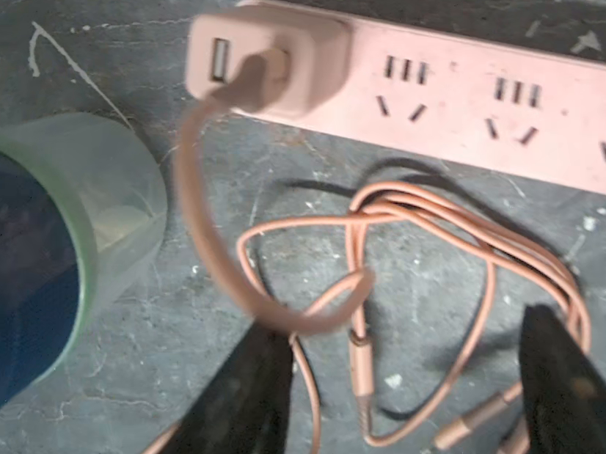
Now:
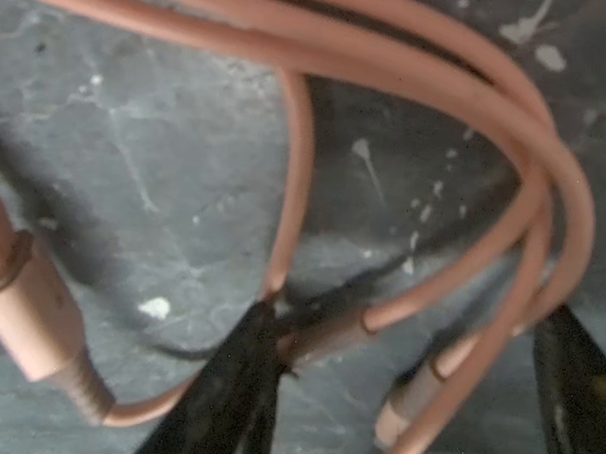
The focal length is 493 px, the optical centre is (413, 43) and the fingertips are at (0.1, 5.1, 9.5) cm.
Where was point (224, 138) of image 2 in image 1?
[456, 290]
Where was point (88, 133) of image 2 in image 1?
[403, 283]
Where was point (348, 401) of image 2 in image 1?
out of view
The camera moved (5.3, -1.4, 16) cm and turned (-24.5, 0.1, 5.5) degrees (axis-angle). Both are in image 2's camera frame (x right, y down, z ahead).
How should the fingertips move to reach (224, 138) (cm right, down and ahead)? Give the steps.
In image 1: (456, 290)
Lens distortion: small
With the camera's turn undone = (456, 290) rotated by (24.5, -0.1, -5.5) degrees = (462, 57)
Disparity in x = 462 - 224 = 238 px
Pixels from centre = 462 - 413 = 49 px
Depth = (focal length · move right - pixels from centre · move ahead) / disparity = (493 · 5.3 - 49 · 16) / 238 = (2612.9 - 784) / 238 = 1828.9 / 238 = 7.7 cm
Right of the camera = (x - centre x) · depth / focal length = (224 - 413) · 7.7 / 493 = -3.0 cm
Down from the camera = (y - centre y) · depth / focal length = (138 - 43) · 7.7 / 493 = 1.5 cm
Offset = (right, down, depth) - fingertips = (-3.0, 1.5, 7.7) - (0.1, 5.1, 9.5) = (-3.1, -3.6, -1.8) cm
If I closed now, would that point be between the fingertips? no
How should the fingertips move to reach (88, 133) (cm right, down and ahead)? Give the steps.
In image 1: (403, 283)
Lens distortion: small
With the camera's turn undone = (403, 283) rotated by (24.5, -0.1, -5.5) degrees = (414, 56)
Disparity in x = 414 - 88 = 326 px
Pixels from centre = 414 - 413 = 1 px
Depth = (focal length · move right - pixels from centre · move ahead) / disparity = (493 · 5.3 - 1 · 16) / 326 = (2612.9 - 16) / 326 = 2596.9 / 326 = 8.0 cm
Right of the camera ≈ -5.2 cm
Down from the camera ≈ 1.3 cm
Offset = (right, down, depth) - fingertips = (-5.2, 1.3, 8.0) - (0.1, 5.1, 9.5) = (-5.3, -3.8, -1.5) cm
If I closed now, would that point be between the fingertips? no
